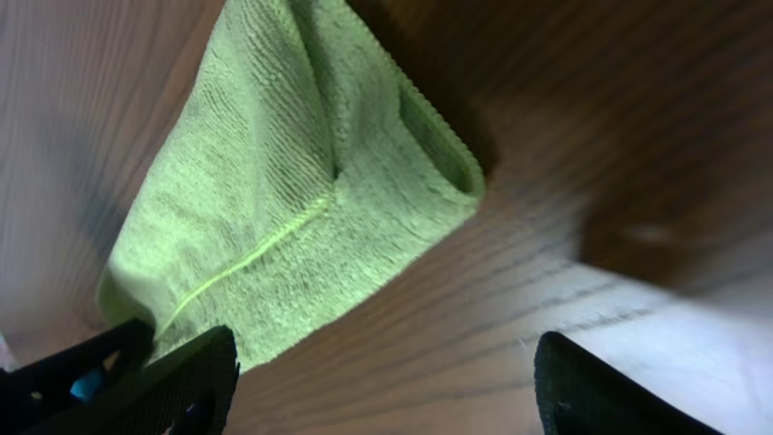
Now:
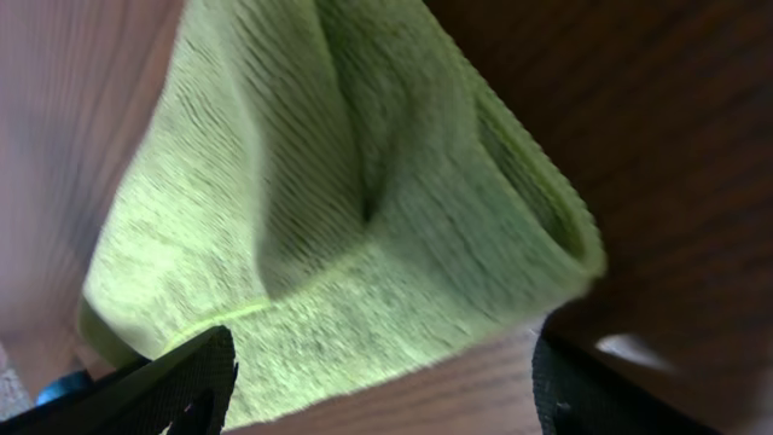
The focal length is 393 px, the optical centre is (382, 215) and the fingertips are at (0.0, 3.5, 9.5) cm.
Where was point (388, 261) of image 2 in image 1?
[349, 206]
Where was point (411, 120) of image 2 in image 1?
[362, 107]
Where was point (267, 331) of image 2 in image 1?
[265, 281]
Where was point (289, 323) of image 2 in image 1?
[283, 271]
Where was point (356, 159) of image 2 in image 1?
[328, 134]
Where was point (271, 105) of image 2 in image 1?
[269, 92]
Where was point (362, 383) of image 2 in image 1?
[337, 307]
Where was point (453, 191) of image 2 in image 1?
[385, 150]
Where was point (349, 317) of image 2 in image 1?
[327, 256]
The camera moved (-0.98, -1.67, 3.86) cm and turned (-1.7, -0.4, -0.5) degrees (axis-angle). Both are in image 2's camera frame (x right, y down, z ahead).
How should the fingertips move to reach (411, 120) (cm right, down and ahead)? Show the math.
Match in image 1: (362, 107)
Lens distortion: small
Corrected for the turn = (362, 107) rotated by (1.7, 0.4, 0.5) degrees = (366, 94)
Shift in x = 366 - 411 = -45 px
Pixels from centre = 366 - 382 = -16 px
Depth = (focal length · move right - pixels from centre · move ahead) / shift = (393 · (-0.98) - (-16) · 3.86) / (-45) = (-385.14 - (-61.76)) / (-45) = -323.38 / (-45) = 7.2 cm
Right of the camera = (x - centre x) · depth / focal length = (411 - 382) · 7.2 / 393 = 0.5 cm
Down from the camera = (y - centre y) · depth / focal length = (120 - 215) · 7.2 / 393 = -1.7 cm
From the fingertips = (right, down, depth) - fingertips = (0.5, -1.7, 7.2) - (0.0, 3.5, 9.5) = (0.5, -5.2, -2.3) cm
Between the fingers? no
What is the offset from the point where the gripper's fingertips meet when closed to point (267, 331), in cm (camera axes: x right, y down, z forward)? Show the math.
Match in image 1: (265, 281)
Lens distortion: small
Corrected for the turn = (265, 281) rotated by (1.7, 0.4, 0.5) degrees = (268, 268)
Shift in y = 268 - 331 = -63 px
Pixels from centre = 268 - 215 = 53 px
Depth = (focal length · move down - pixels from centre · move ahead) / shift = (393 · (-1.67) - 53 · 3.86) / (-63) = (-656.31 - 204.58) / (-63) = -860.89 / (-63) = 13.7 cm
Right of the camera = (x - centre x) · depth / focal length = (267 - 382) · 13.7 / 393 = -4.0 cm
Down from the camera = (y - centre y) · depth / focal length = (331 - 215) · 13.7 / 393 = 4.0 cm
From the fingertips = (right, down, depth) - fingertips = (-4.0, 4.0, 13.7) - (0.0, 3.5, 9.5) = (-4.0, 0.5, 4.2) cm
Between the fingers? no
